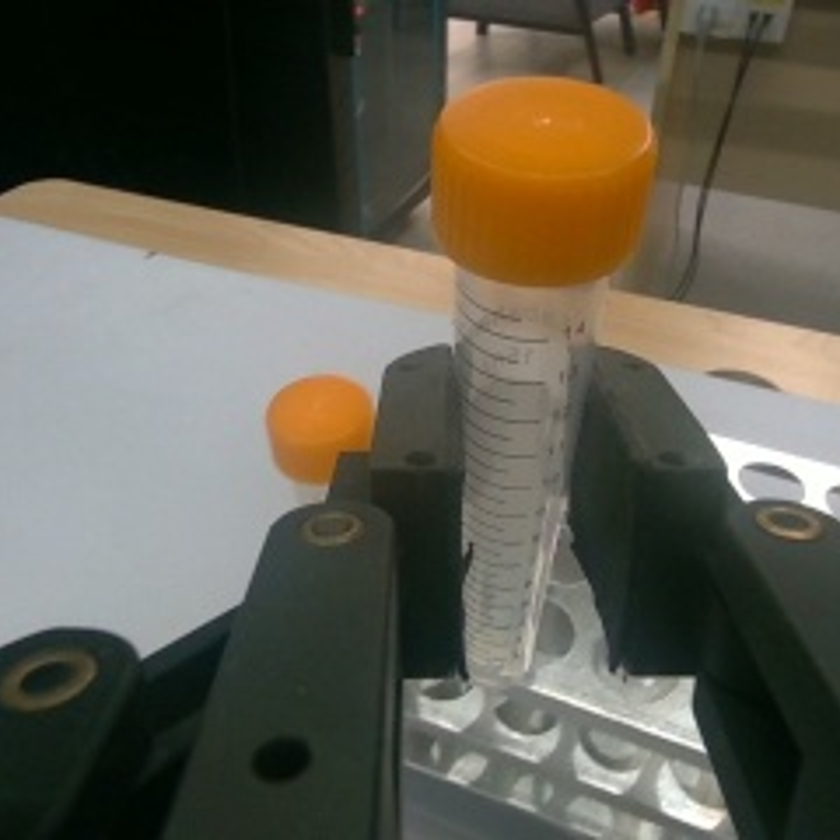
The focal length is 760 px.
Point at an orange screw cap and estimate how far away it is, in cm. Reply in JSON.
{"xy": [320, 411], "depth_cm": 14.4}
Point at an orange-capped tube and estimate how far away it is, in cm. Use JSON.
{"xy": [540, 141], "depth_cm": 6.1}
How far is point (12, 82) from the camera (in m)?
0.984
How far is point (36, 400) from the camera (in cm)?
34.8
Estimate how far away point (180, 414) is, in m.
0.342
